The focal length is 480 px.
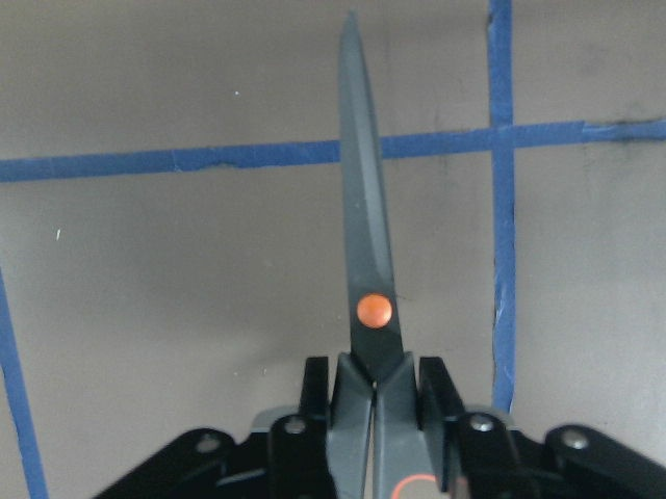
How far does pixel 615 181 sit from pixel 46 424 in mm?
295

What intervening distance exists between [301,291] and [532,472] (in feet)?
0.461

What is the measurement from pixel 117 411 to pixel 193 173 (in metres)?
0.124

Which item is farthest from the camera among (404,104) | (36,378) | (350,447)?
(36,378)

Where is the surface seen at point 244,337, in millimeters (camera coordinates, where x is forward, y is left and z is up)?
(231, 45, -43)

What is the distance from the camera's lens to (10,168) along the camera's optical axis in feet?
0.706

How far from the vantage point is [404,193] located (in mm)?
217

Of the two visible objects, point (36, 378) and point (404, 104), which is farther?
point (36, 378)

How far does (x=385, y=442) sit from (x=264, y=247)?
109 millimetres

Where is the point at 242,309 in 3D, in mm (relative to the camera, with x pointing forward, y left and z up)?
(228, 45, -29)

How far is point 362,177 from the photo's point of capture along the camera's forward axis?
140 mm

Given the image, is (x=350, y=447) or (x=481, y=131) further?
(x=481, y=131)

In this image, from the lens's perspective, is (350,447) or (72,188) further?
(72,188)

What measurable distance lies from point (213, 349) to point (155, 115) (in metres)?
0.111

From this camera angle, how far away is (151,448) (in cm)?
24.1

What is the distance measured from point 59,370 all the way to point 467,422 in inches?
7.99

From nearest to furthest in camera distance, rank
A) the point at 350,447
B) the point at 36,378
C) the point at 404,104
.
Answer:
the point at 350,447
the point at 404,104
the point at 36,378

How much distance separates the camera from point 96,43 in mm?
206

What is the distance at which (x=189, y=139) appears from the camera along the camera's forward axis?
213 millimetres

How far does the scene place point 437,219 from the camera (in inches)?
8.67

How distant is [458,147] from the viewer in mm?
213

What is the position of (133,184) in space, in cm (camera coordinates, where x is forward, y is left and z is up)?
(21.7, 9.2, 2.9)

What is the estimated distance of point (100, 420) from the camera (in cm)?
23.7
